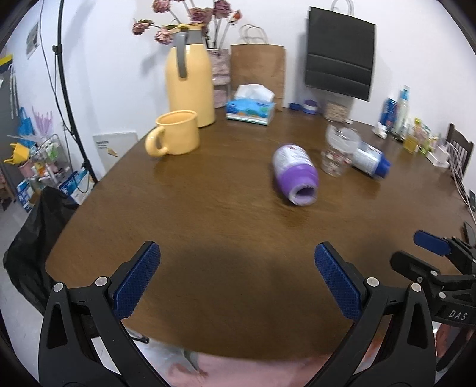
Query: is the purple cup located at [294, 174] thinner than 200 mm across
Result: Yes
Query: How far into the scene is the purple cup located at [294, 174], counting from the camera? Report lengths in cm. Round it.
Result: 25 cm
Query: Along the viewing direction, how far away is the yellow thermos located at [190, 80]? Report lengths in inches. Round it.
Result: 16 in
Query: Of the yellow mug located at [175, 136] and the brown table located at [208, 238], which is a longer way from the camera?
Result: The yellow mug
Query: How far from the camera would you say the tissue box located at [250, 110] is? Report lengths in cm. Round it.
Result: 51 cm
